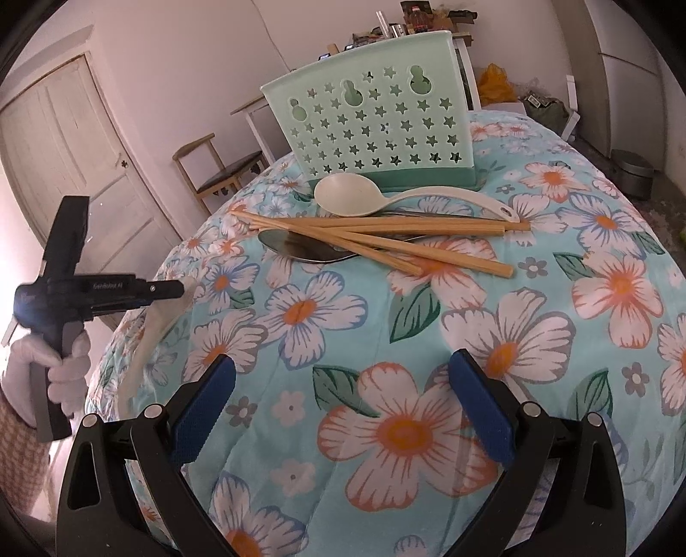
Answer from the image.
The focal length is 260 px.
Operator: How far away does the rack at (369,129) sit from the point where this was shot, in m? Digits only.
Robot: 0.205
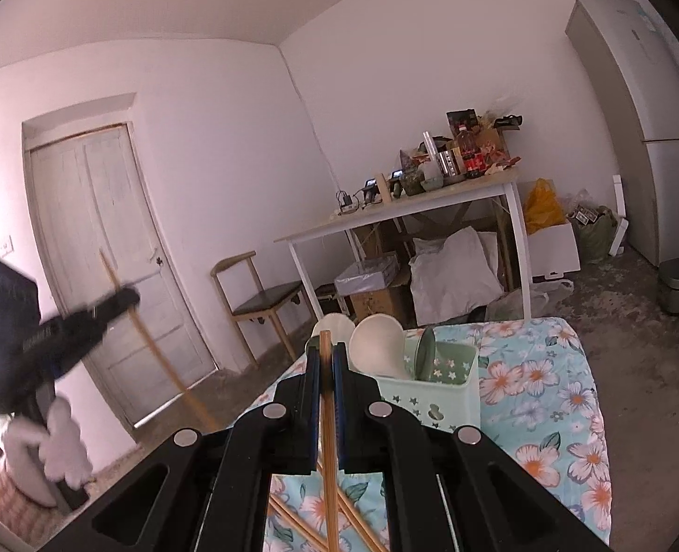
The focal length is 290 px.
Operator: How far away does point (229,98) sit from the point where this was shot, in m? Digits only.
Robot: 1.935
